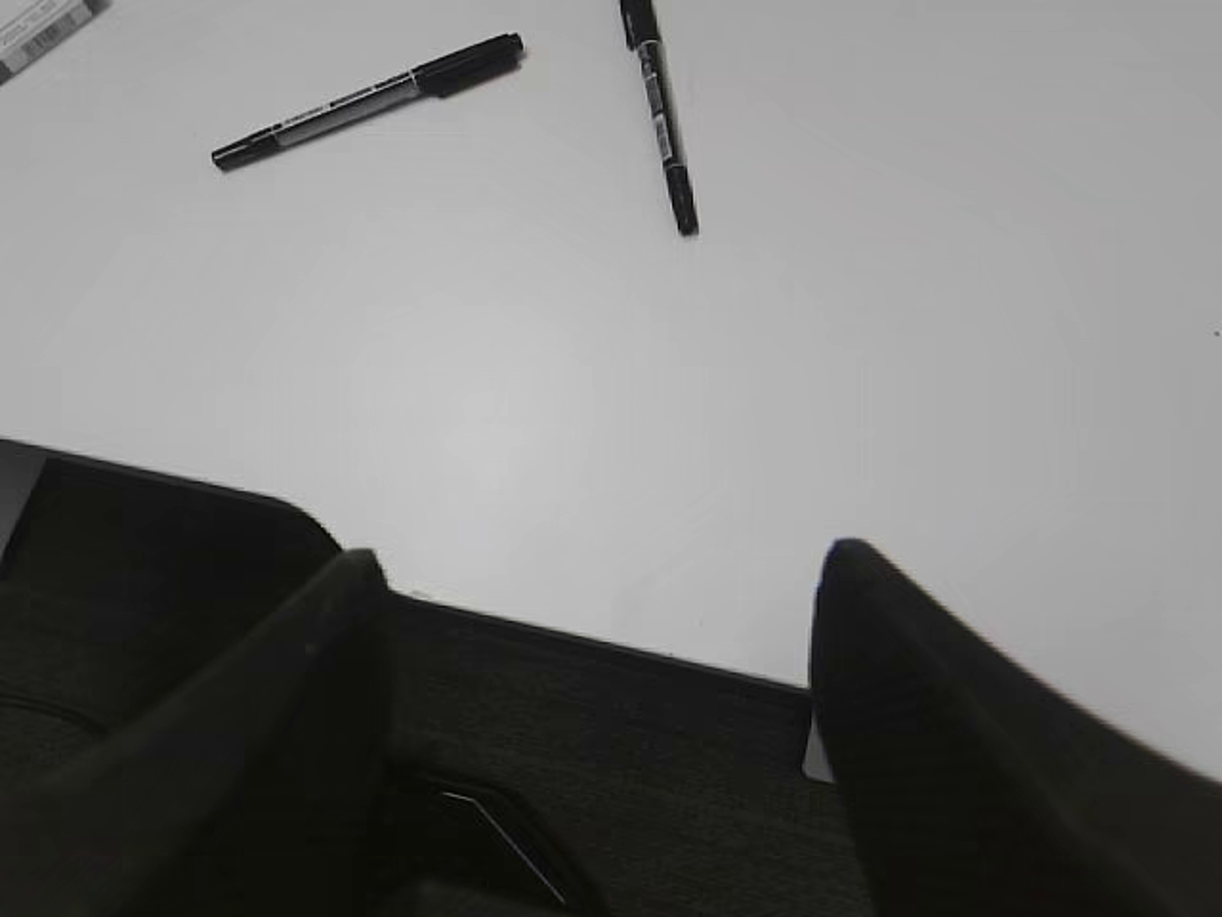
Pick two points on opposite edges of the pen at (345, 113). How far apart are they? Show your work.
Real size: about 13.5 cm
Opposite edges: (216, 163), (521, 47)
Apparent size = sqrt((521 - 216)^2 + (163 - 47)^2) = 326 px
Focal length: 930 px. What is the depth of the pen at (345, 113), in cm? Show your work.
Depth = focal length * real size / apparent size = 930 * 13.5 / 326 = 38.5 cm
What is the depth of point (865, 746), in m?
0.102
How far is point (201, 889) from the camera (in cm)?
6.7
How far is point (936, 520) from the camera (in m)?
0.322
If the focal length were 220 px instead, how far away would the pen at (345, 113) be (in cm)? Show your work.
Depth = focal length * real size / apparent size = 220 * 13.5 / 326 = 9.1 cm
